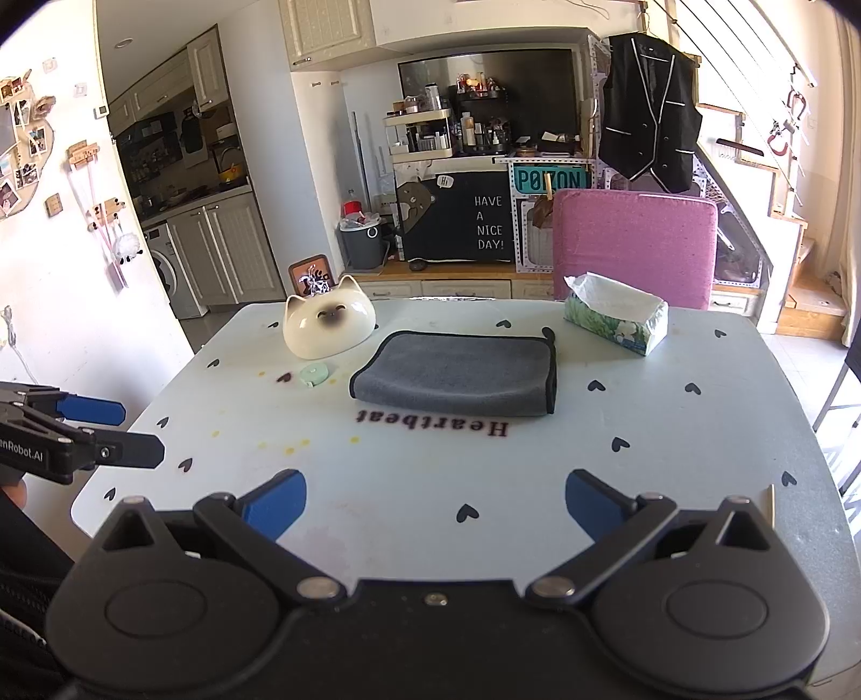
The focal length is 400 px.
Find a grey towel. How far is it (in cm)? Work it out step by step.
Pixel: (440, 372)
Edges: (352, 376), (556, 371)
Apparent size = √((556 − 352)² + (376 − 371)²) = 204 px
True size ≈ 30.0 cm
Distance = focal length × true size ÷ apparent size = 400 × 30.0 ÷ 204 = 58.8 cm
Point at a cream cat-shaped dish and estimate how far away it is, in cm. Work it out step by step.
Pixel: (327, 324)
Edges: (284, 335), (371, 303)
Apparent size = √((371 − 284)² + (335 − 303)²) = 93 px
True size ≈ 17.2 cm
Distance = focal length × true size ÷ apparent size = 400 × 17.2 ÷ 93 = 74.0 cm
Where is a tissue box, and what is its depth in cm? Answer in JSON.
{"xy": [617, 312], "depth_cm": 58.8}
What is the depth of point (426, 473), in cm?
47.9
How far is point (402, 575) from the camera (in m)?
0.376
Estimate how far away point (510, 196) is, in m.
1.770
